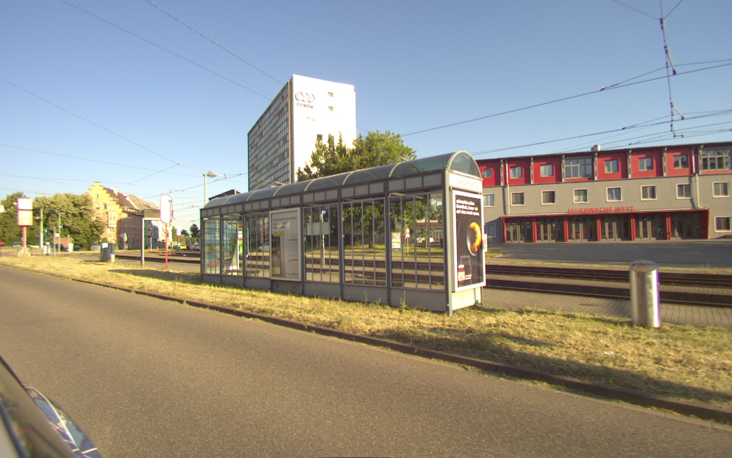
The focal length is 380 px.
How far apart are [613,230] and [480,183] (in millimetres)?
52907

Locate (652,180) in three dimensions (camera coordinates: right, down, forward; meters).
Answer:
(38.09, -5.95, 49.59)

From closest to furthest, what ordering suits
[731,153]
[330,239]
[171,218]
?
[330,239] → [171,218] → [731,153]

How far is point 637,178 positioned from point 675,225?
24.5ft

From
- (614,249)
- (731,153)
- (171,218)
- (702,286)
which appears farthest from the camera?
(731,153)

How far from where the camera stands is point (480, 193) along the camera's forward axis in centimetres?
789

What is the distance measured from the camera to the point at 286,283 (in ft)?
33.7

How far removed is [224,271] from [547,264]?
56.9 feet

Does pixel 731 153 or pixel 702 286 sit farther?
pixel 731 153

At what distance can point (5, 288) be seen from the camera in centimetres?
1150

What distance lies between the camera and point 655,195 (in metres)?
49.6

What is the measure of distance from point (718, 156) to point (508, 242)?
90.2 feet

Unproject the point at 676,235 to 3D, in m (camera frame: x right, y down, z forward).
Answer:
(40.76, 0.95, 49.08)

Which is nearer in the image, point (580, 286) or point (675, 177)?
point (580, 286)

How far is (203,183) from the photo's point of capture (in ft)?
57.1

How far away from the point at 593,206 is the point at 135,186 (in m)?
53.3

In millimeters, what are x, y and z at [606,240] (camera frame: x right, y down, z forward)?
(33081, 1649, 51069)

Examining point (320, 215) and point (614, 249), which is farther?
point (614, 249)

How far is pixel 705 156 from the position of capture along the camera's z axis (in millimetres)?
48832

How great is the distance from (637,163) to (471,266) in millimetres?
42965

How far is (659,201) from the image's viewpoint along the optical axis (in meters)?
49.3

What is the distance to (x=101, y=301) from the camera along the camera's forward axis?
894 centimetres

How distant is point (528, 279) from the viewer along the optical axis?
520 inches
